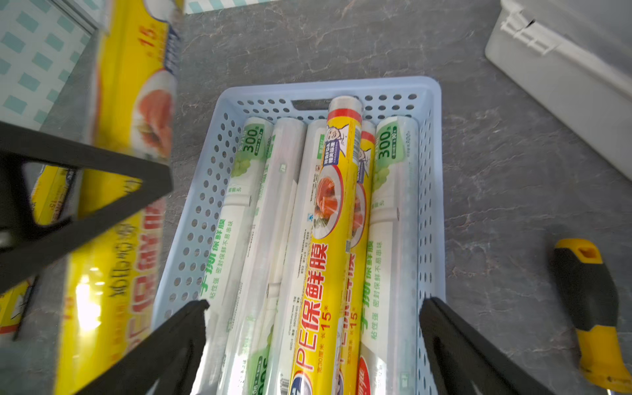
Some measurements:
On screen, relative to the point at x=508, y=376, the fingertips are higher.
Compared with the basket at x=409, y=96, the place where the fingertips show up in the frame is lower.
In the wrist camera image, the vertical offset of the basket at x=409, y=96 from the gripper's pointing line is 6.7 centimetres up.
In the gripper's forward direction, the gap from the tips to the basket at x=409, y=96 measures 19.3 centimetres.
